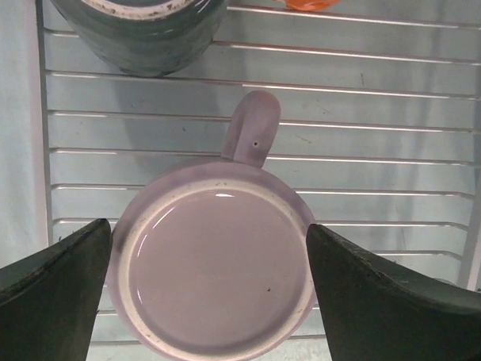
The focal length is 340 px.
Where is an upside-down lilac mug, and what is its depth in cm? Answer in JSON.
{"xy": [215, 278], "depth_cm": 15.4}
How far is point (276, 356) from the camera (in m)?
0.321
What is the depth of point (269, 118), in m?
0.154
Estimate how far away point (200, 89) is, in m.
0.261
